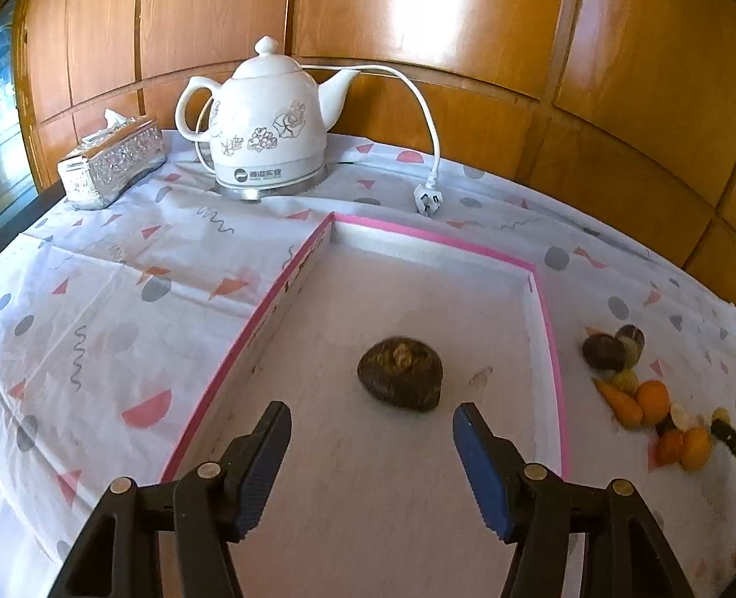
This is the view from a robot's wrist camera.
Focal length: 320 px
measured distance the surface at column 237, row 382 to the surface at column 104, row 376	11 cm
the surface at column 203, row 196 camera range	34 cm
camera depth of the surface at column 555, row 137	36 cm
